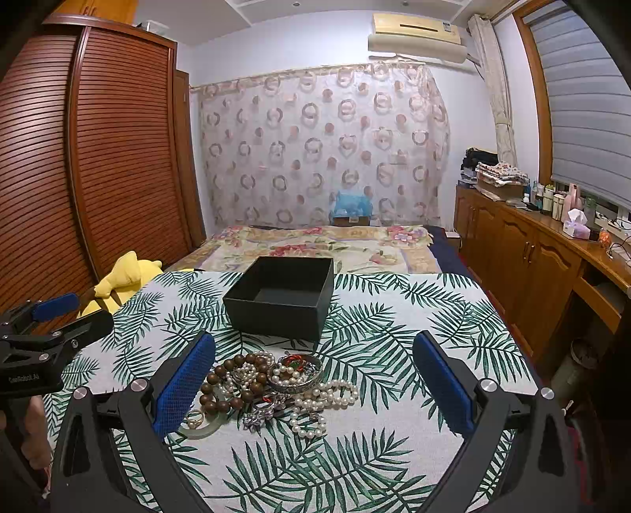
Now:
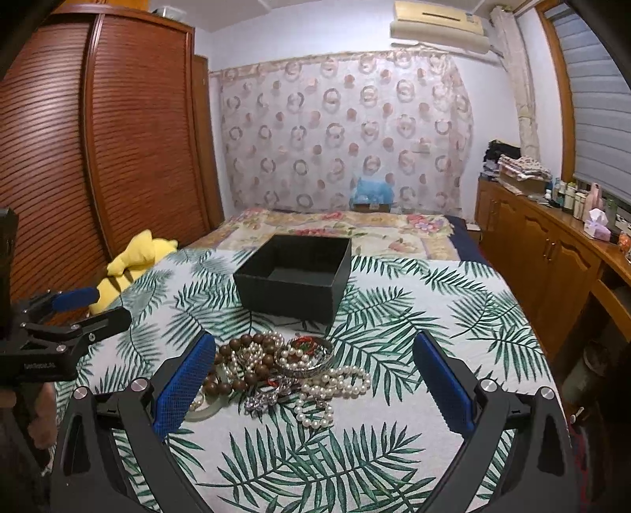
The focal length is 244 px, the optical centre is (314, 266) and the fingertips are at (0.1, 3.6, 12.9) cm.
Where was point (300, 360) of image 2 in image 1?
[292, 377]
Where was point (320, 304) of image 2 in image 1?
[306, 322]
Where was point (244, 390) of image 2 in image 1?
[241, 407]
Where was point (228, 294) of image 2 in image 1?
[218, 316]
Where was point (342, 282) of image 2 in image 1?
[326, 301]
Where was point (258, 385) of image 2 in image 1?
[254, 402]
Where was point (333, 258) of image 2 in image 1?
[316, 278]
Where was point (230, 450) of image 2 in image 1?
[234, 463]
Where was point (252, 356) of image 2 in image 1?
[246, 376]
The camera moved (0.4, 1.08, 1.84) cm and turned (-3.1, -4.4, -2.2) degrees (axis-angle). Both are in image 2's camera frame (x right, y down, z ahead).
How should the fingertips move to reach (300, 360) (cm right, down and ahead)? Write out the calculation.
Same point in image 1: (292, 377)
Lens distortion: small
With the camera's turn undone = (292, 377) rotated by (3.1, 4.4, 2.2) degrees = (307, 360)
Parallax in x = 307 - 300 = 7 px, too small to triangulate
Depth by eye ≈ 23.1 cm
Right of the camera ≈ -1.3 cm
Down from the camera ≈ 9.4 cm
From the fingertips = (right, down, depth) - fingertips = (-1.3, 9.4, 23.1) - (0.1, 3.6, 12.9) = (-1.4, 5.8, 10.2) cm
If I closed now, would that point be between the fingertips? no
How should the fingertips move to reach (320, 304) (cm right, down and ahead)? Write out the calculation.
Same point in image 1: (306, 322)
Lens distortion: small
With the camera's turn undone = (306, 322) rotated by (3.1, 4.4, 2.2) degrees = (323, 308)
Parallax in y = 308 - 304 = 4 px, too small to triangulate
Depth by eye ≈ 27.4 cm
Right of the camera = (x - centre x) · depth / focal length = (320 - 314) · 27.4 / 244 = 0.7 cm
Down from the camera = (y - centre y) · depth / focal length = (304 - 266) · 27.4 / 244 = 4.3 cm
From the fingertips = (right, down, depth) - fingertips = (0.7, 4.3, 27.4) - (0.1, 3.6, 12.9) = (0.6, 0.7, 14.5) cm
If I closed now, would that point be between the fingertips? no
